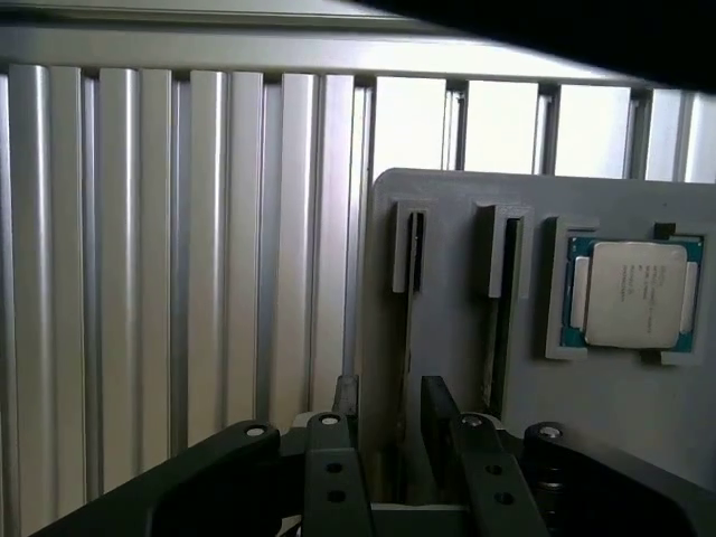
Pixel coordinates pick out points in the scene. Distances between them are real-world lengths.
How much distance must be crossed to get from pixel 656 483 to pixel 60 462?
23.8 cm

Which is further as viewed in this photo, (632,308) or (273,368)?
(273,368)

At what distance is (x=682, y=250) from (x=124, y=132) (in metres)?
0.24

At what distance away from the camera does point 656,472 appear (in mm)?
86

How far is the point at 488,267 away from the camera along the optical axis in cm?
16.9

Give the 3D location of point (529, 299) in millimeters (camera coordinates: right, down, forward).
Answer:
(74, 11, 189)

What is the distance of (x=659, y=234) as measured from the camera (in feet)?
0.59

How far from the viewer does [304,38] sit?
0.19 meters

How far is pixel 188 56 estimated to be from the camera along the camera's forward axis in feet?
0.63

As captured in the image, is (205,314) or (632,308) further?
(205,314)

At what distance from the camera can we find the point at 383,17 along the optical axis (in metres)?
0.19

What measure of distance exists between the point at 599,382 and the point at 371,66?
169mm

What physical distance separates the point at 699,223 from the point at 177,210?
0.22 m

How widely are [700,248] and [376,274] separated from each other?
131 mm

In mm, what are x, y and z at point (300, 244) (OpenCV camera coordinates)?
(-25, -13, 197)

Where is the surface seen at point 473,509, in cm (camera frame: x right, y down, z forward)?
(2.0, 4.0, 7.5)

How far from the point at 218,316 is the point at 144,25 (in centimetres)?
13.2

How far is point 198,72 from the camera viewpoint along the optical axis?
0.19 metres

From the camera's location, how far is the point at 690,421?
7.52 inches

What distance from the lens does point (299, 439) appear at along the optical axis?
109mm
